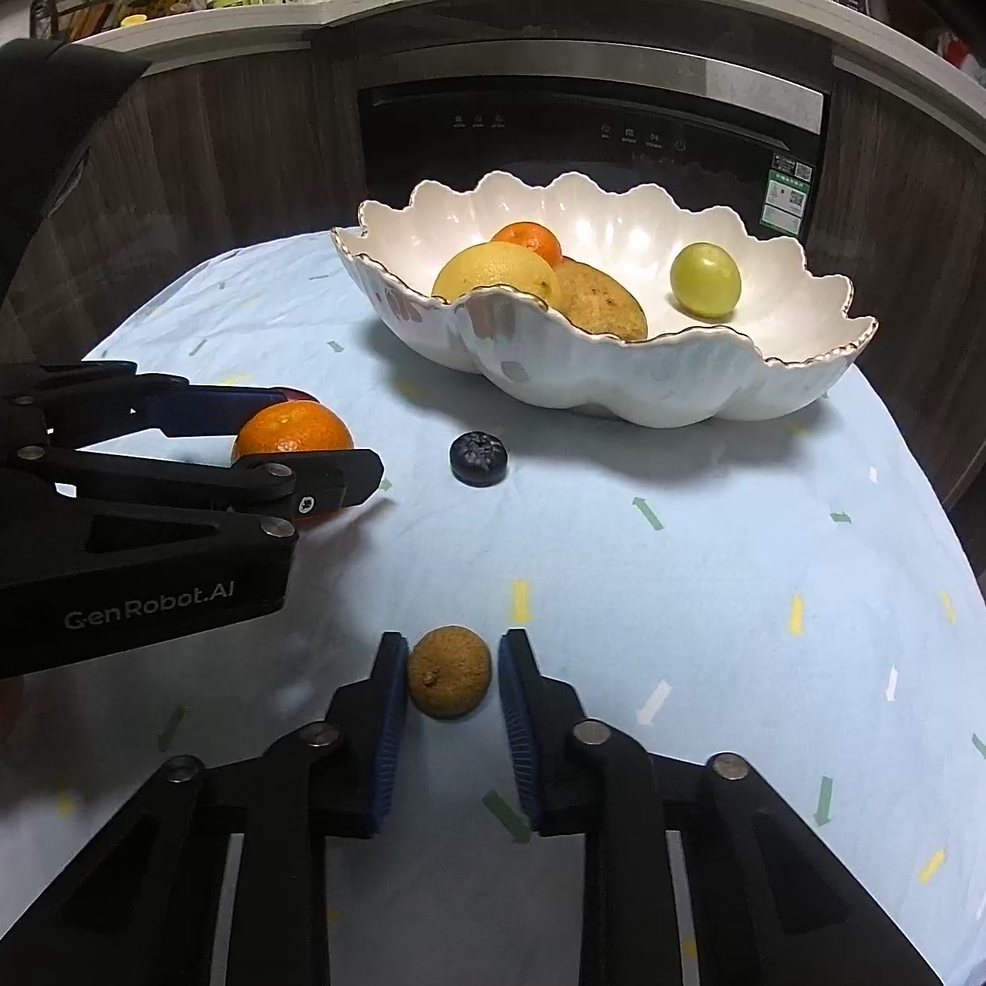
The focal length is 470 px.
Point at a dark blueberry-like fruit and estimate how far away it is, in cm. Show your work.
Pixel: (476, 453)
Edges: (450, 458), (507, 458)
Apparent span = 507 - 450 = 57 px
True span ~ 2.1 cm
Depth = focal length * true span / apparent span = 470 * 2.1 / 57 = 17.3 cm
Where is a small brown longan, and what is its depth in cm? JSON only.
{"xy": [451, 658], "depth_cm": 11.0}
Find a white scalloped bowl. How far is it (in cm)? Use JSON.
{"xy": [788, 340], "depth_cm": 19.8}
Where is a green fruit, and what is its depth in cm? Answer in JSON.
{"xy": [704, 275], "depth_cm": 22.0}
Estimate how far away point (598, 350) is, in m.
0.128
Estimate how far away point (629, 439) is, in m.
0.183
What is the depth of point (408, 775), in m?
0.106
